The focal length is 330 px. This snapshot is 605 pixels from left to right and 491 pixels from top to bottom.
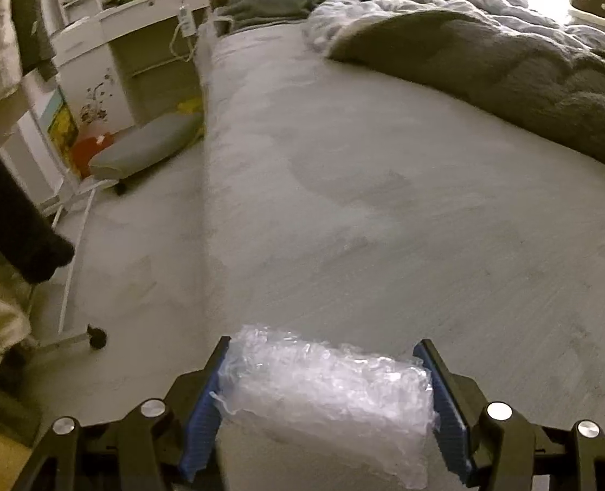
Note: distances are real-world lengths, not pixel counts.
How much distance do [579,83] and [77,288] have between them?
1149 mm

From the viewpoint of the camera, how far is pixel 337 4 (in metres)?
0.747

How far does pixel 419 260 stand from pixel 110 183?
1220mm

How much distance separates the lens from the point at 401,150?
0.855ft

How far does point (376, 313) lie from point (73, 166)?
1506 millimetres

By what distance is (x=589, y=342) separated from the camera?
0.398 ft

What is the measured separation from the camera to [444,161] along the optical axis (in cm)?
24.4

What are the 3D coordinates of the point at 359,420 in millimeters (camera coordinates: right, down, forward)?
(14, 44, 75)

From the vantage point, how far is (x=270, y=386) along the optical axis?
0.280 feet

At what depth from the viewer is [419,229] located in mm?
197

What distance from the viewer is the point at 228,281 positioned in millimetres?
213

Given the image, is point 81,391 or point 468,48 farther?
point 81,391

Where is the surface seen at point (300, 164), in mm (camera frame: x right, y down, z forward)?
(-2, -67, 270)

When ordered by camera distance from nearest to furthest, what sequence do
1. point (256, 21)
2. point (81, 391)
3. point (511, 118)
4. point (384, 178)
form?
point (384, 178) → point (511, 118) → point (81, 391) → point (256, 21)

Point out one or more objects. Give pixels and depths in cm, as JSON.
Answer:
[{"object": "bed", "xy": [436, 236], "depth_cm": 19.1}]

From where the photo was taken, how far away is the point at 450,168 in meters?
0.236

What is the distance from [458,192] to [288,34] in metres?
0.665
